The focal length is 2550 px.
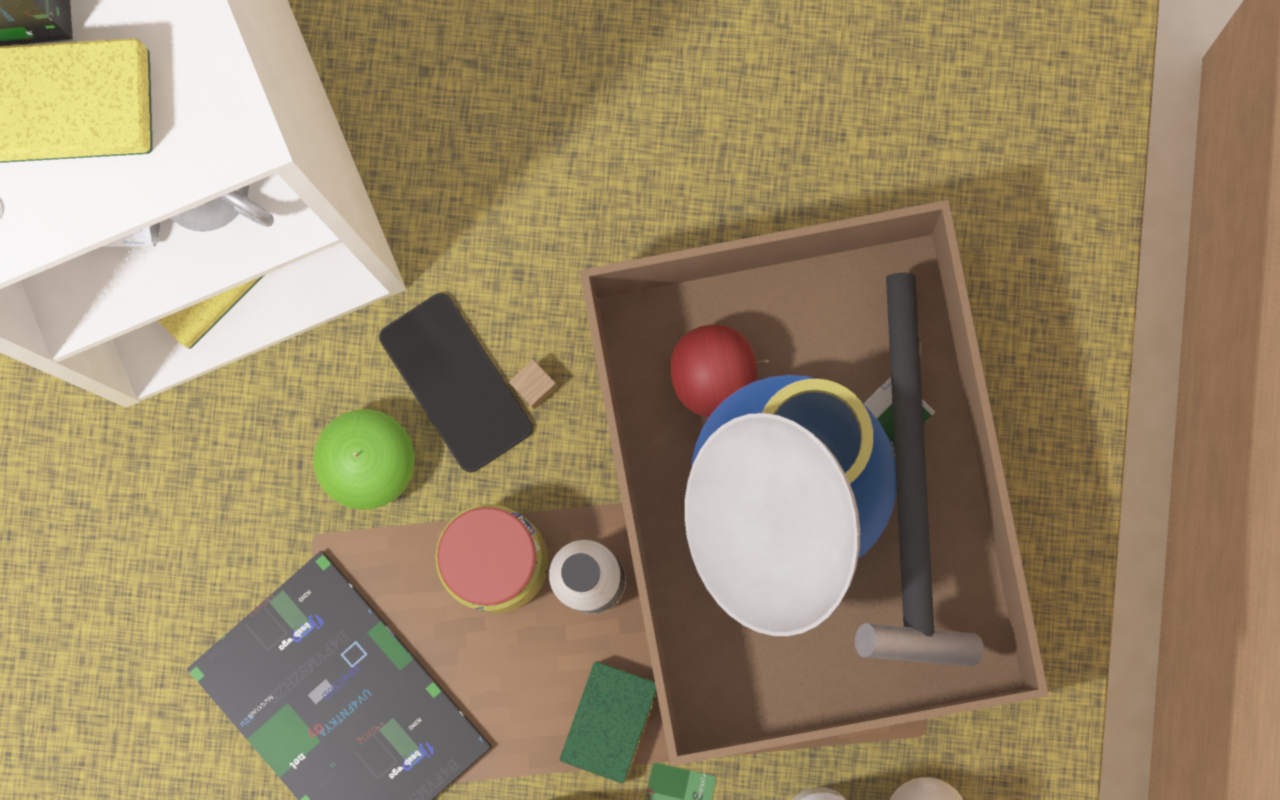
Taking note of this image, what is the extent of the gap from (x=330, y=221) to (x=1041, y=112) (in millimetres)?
662

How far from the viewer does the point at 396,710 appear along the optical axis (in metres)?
2.113

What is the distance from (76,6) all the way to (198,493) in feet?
1.983

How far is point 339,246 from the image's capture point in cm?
215.9

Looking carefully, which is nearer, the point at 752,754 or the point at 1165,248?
the point at 752,754

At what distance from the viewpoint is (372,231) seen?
205.9 cm

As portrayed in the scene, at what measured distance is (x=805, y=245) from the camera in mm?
2083

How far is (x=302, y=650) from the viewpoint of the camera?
6.963 ft

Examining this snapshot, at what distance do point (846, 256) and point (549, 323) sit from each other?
25.7cm

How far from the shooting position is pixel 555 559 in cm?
202.1

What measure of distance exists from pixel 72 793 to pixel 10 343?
502 mm

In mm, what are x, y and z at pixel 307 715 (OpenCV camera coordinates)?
(-276, 262, 2116)

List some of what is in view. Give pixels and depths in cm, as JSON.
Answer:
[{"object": "jar", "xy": [491, 558], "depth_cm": 204.1}, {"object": "block", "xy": [533, 384], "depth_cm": 212.4}]

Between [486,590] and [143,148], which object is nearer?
[143,148]

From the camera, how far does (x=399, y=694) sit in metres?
2.115

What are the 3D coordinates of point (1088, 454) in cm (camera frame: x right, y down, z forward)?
(37.4, 4.5, 212.4)

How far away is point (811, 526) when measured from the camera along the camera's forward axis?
1998 millimetres

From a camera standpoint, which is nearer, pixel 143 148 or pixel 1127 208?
pixel 143 148
